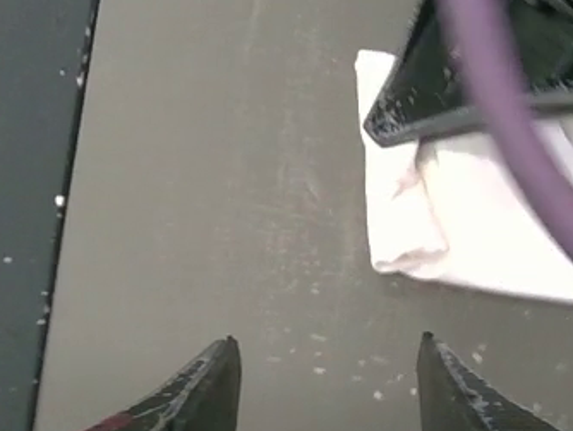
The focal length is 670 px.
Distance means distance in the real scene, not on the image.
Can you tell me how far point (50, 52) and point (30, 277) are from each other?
9.9cm

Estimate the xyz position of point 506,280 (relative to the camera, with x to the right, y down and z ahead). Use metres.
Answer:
(0.086, 0.025, 0.254)

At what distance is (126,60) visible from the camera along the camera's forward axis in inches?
11.95

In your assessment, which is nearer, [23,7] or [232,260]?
[232,260]

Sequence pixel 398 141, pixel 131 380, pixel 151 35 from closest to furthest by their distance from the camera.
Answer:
pixel 398 141 → pixel 131 380 → pixel 151 35

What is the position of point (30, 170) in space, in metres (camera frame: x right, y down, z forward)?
(-0.109, -0.018, 0.301)

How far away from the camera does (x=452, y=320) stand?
25.6cm

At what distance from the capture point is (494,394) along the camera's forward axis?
108mm

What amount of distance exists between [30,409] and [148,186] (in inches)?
4.13

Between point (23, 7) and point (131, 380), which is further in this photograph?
point (23, 7)

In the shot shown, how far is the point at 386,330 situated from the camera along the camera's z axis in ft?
0.855

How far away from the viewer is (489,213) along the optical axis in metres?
0.260

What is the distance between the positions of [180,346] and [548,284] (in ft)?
0.487

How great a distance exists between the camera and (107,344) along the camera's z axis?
0.924ft

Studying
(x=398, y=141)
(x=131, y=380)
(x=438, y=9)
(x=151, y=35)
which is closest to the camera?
(x=438, y=9)

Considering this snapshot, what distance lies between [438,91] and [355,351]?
4.07 inches

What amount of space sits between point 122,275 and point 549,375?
6.96 inches

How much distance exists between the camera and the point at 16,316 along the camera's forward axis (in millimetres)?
290

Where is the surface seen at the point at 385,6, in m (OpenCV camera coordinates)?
(0.042, -0.087, 0.286)

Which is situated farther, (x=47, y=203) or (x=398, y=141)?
(x=47, y=203)

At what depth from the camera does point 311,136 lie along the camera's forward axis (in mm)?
281

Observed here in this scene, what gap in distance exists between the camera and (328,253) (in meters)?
0.271

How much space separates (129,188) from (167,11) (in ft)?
0.260
